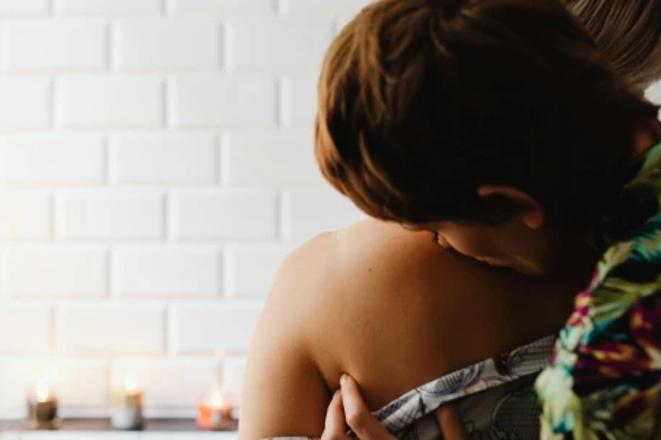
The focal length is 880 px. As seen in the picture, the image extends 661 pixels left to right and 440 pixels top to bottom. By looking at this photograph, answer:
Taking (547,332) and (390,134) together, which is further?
(547,332)

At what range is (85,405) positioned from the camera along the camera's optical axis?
5.59ft

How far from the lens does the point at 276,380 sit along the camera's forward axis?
2.63 ft

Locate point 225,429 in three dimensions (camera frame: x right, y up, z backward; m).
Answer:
(-0.20, -0.39, -1.65)

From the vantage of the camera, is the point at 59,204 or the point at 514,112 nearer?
the point at 514,112

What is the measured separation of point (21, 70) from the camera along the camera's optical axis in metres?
1.64

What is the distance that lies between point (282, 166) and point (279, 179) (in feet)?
0.08

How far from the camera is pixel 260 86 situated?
1.64 m

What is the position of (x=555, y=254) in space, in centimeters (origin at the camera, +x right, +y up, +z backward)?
(18, -3, -72)

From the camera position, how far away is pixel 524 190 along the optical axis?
62 cm

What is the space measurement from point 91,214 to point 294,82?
1.52ft

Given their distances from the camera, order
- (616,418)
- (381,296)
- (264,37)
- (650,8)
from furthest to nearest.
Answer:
(264,37), (650,8), (381,296), (616,418)

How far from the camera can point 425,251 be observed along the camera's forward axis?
0.76m

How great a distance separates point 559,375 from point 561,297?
0.22m

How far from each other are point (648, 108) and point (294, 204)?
1057mm

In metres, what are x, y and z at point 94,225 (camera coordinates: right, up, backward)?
(-0.45, -0.01, -1.67)

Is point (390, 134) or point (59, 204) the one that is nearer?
point (390, 134)

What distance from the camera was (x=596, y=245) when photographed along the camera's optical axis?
66 cm

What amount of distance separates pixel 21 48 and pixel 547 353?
4.09 ft

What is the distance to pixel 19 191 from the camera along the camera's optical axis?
1.66 m

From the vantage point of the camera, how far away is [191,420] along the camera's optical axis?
1.71m

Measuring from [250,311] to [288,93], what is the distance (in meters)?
0.42

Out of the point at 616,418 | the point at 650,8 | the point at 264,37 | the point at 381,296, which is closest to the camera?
the point at 616,418
